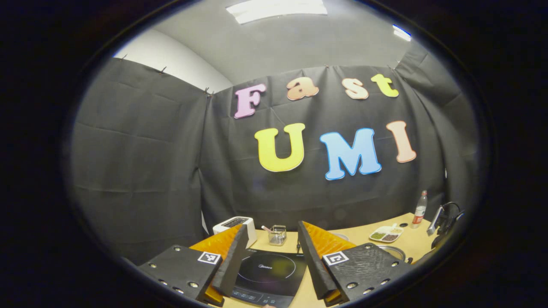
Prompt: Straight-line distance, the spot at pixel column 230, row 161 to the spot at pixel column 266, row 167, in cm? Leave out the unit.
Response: 28.9

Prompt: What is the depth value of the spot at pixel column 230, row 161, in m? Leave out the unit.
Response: 0.972

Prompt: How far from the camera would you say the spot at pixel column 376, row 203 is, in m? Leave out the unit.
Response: 0.641

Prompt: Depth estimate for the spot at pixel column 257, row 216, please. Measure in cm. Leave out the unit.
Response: 87.4

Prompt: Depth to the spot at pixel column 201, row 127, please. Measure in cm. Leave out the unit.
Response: 109.6

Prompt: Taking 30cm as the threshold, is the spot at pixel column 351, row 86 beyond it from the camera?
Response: Yes.

